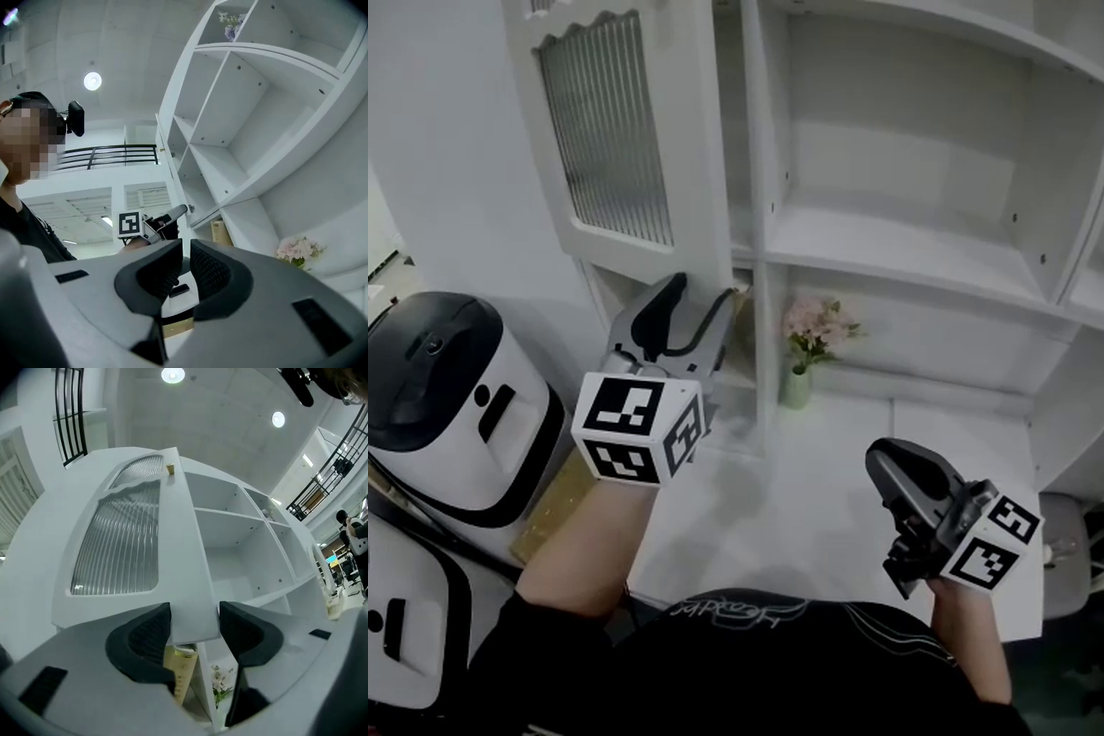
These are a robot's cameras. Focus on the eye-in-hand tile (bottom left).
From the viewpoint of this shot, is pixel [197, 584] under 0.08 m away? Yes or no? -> No
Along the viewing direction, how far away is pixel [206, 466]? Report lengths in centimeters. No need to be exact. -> About 137 cm.
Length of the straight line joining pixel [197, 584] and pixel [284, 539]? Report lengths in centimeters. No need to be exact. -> Roughly 77 cm.
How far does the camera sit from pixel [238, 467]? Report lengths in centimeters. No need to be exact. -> About 352 cm.
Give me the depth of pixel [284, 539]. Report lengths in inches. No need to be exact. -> 21 in, roughly.
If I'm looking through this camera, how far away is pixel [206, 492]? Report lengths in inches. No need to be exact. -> Close to 24 in.
